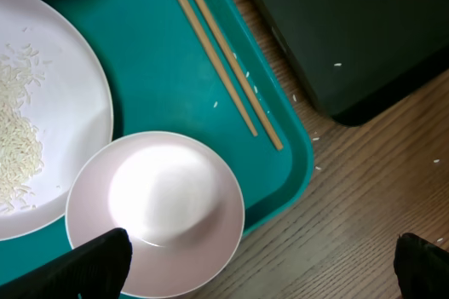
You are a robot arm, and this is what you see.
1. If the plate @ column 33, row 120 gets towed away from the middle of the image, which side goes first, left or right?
left
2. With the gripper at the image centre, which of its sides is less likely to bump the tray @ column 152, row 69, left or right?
right
